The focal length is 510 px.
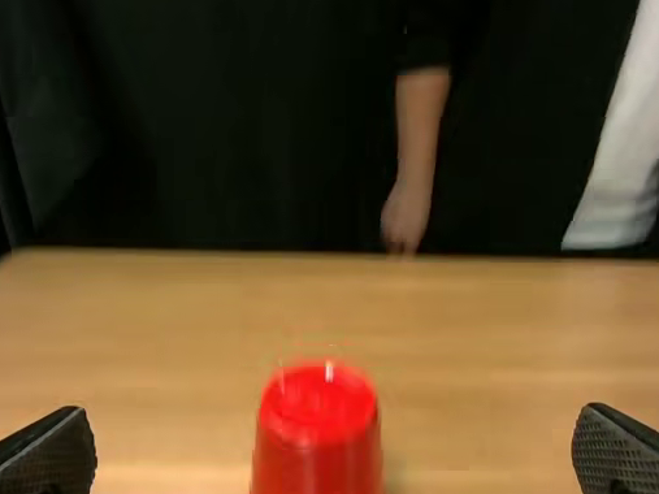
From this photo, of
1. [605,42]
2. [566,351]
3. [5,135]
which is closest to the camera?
[566,351]

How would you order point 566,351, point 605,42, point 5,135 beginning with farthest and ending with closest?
point 5,135 > point 605,42 > point 566,351

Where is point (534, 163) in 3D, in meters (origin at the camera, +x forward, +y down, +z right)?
(0.673, -0.111, 0.271)

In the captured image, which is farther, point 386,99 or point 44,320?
point 386,99

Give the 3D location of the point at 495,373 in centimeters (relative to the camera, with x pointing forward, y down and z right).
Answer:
(46.4, 11.7, 15.3)

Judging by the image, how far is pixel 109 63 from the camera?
25.18 inches

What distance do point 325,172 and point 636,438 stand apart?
0.64m

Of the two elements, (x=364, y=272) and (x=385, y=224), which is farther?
(x=385, y=224)

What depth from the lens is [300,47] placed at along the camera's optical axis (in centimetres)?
63.3

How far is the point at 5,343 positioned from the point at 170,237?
281mm

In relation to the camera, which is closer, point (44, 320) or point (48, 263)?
point (44, 320)

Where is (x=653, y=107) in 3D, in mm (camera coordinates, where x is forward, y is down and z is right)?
(644, -177, 410)

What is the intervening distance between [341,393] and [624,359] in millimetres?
353

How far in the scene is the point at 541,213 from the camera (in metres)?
0.70

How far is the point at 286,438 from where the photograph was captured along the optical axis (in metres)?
0.25

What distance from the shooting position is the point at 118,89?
2.137 feet

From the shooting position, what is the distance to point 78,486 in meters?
0.07

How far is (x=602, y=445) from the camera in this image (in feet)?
0.24

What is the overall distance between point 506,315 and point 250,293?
0.29m

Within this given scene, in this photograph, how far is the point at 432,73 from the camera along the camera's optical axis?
2.046 feet

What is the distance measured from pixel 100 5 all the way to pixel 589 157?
646mm

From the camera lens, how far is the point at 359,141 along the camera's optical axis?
673mm

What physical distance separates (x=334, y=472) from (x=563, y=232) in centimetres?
58.3
